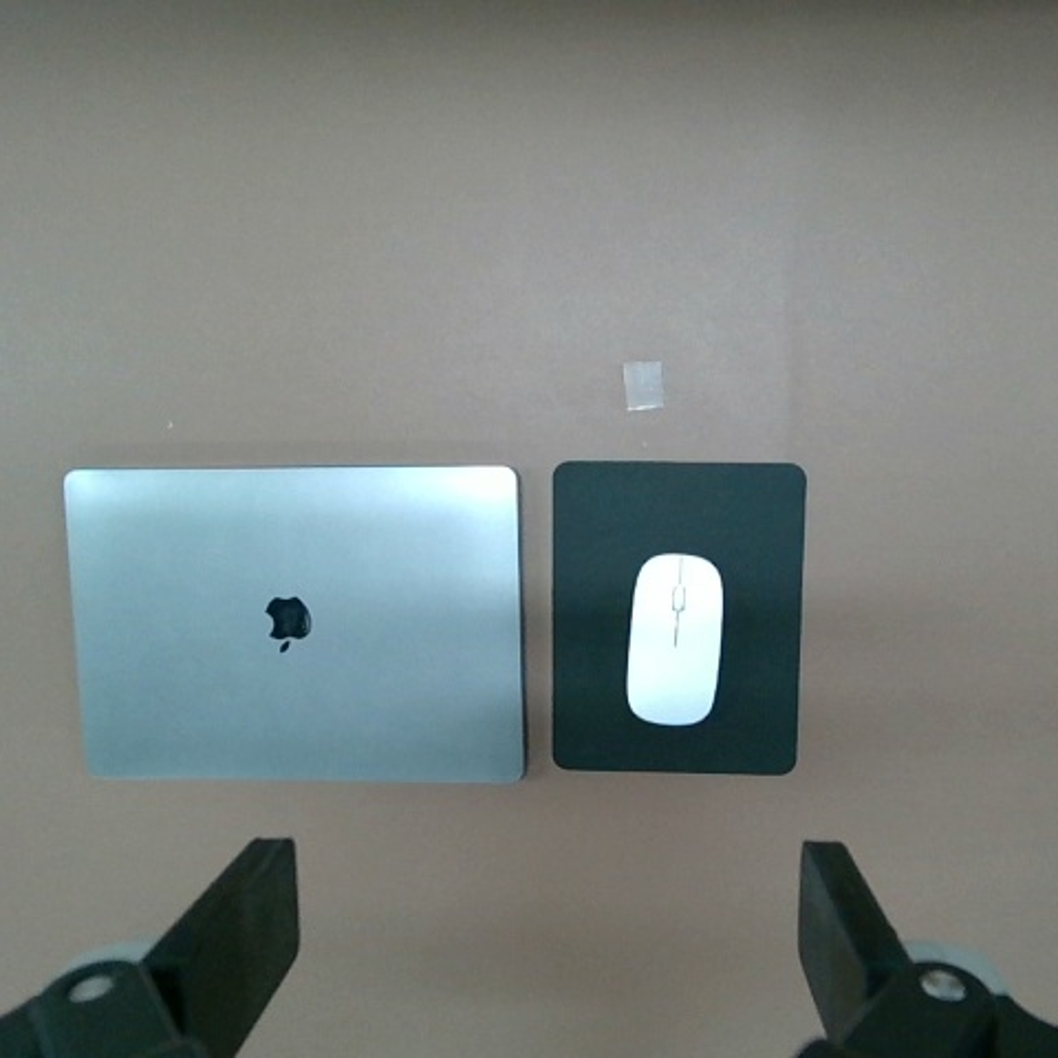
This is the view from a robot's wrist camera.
<question>need width of the mouse near x=677, y=596
Answer in a sentence.</question>
<answer>Measured across, the mouse near x=677, y=596 comes to 2.3 inches.</answer>
<question>Please estimate the real-world length of the mouse near x=677, y=596, taking its longest visible dimension. Answer in a sentence.</question>
<answer>In the real world, the longest dimension of the mouse near x=677, y=596 is about 4.5 inches.</answer>
<question>The mouse near x=677, y=596 — depth? Answer in a sentence.</question>
<answer>From where the picture was taken, the mouse near x=677, y=596 is about 21.9 inches away.</answer>
